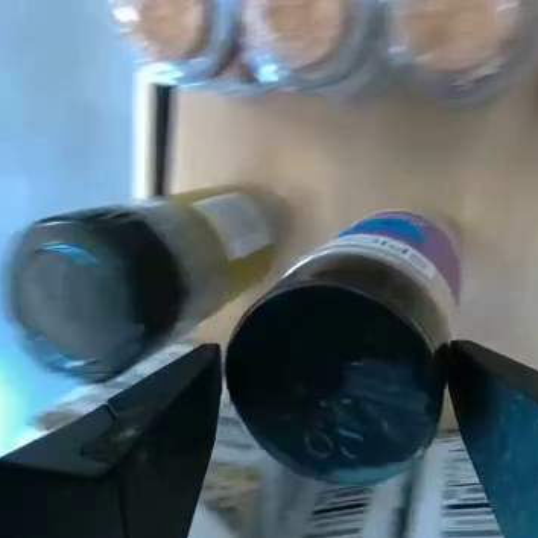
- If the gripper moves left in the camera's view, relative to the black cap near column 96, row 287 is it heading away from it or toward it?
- Toward it.
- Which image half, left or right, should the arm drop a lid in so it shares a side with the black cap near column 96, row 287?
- Left.
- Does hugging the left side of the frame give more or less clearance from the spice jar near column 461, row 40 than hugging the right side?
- More.
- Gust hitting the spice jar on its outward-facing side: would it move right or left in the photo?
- Left.
